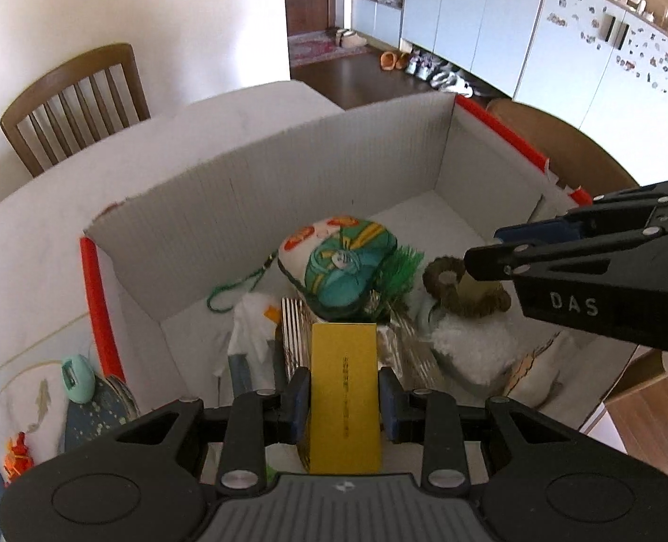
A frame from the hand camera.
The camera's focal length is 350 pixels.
What's the depth to the yellow box at column 343, row 391? Answer: 5.5 inches
What's the depth to the open carton at column 299, row 174? Answer: 8.8 inches
What's the depth to the spot at pixel column 463, row 14? Answer: 58.9 inches
What's the depth to the spot at pixel column 424, row 211? Answer: 11.9 inches
